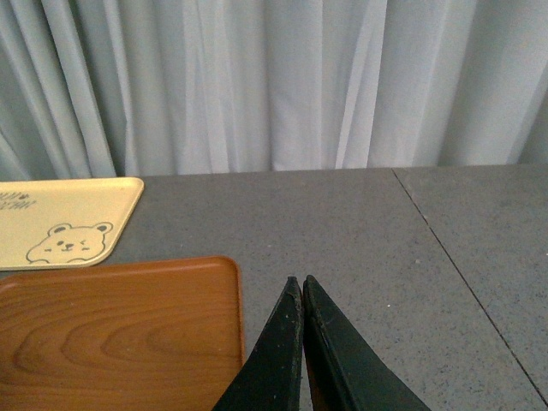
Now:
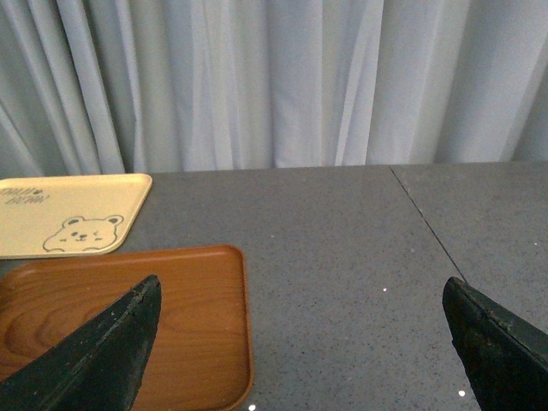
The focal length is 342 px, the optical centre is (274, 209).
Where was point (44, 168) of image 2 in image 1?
[32, 170]
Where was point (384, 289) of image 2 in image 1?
[388, 305]
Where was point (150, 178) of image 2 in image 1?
[141, 182]
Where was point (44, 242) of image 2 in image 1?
[28, 253]
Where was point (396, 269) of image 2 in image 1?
[400, 282]
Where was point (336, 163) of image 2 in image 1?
[337, 165]
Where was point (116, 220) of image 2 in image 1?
[104, 228]
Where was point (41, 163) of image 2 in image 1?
[28, 165]
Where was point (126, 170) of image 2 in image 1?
[117, 173]
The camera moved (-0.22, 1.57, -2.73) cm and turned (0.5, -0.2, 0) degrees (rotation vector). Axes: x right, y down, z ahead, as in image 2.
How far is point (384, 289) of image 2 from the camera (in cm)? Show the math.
Match in image 1: (388, 305)
Lens distortion: small
Without the rotation = (388, 305) rotated by (-0.5, 0.2, 0) degrees = (390, 308)
Parallax in y = 308 - 289 = 19 px
Pixels from centre = 308 - 209 = 99 px
Depth = (focal length × move down - pixels from centre × move ahead) / parallax = (342 × 1.57 - 99 × (-2.73)) / 19 = (536.94 - (-270.27)) / 19 = 807.21 / 19 = 42.5 cm
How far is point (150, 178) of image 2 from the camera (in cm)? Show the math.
Match in image 1: (141, 182)
Lens distortion: small
Without the rotation = (141, 182) rotated by (-0.5, 0.2, 0) degrees = (142, 185)
Parallax in x = 142 - 150 = -8 px, too small to triangulate
Depth ≈ 64.2 cm
